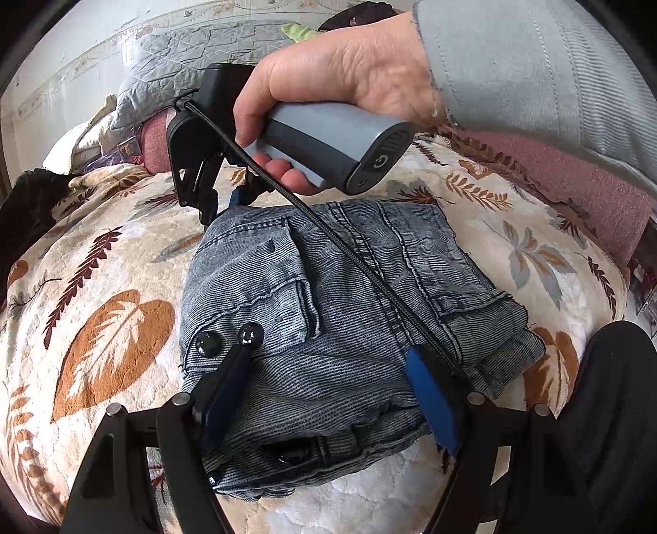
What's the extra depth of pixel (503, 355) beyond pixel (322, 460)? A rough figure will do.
4 centimeters

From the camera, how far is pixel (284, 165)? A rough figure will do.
13 centimeters

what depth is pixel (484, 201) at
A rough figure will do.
36 centimeters

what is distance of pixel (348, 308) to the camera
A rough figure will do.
12 centimeters

